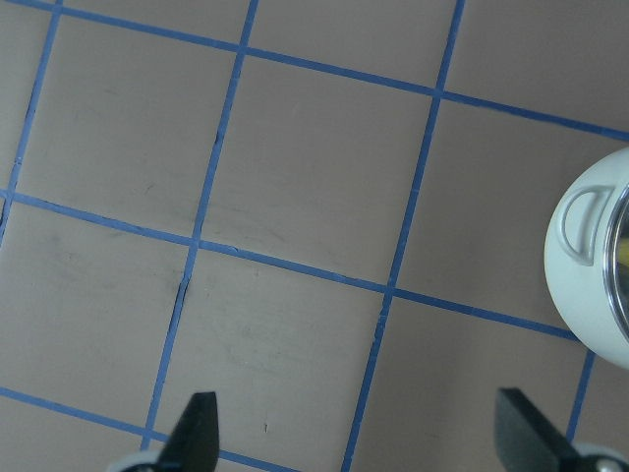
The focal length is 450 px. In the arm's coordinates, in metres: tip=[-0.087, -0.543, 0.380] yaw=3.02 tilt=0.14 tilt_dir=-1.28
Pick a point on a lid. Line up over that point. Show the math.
Lid: pixel (610, 265)
Where the gripper would land: (346, 293)
Offset right in the picture ~ 0.229 m
Offset up in the picture ~ 0.037 m
Picture right, in the arm's axes = (cos(yaw), sin(yaw)) = (cos(3.02), sin(3.02)) = (-0.993, 0.121)
Picture up, in the arm's axes = (-sin(yaw), cos(yaw)) = (-0.121, -0.993)
Move = offset right * picture right + offset up * picture up = 0.229 * (-0.993, 0.121) + 0.037 * (-0.121, -0.993) = (-0.232, -0.009) m
New position = tip + move = (-0.087, -0.543) + (-0.232, -0.009) = (-0.319, -0.552) m
Length of the move = sqrt((-0.232)**2 + (-0.009)**2) = 0.232 m
Already lined up (within 0.02 m)? 0.232 >= 0.02, so no
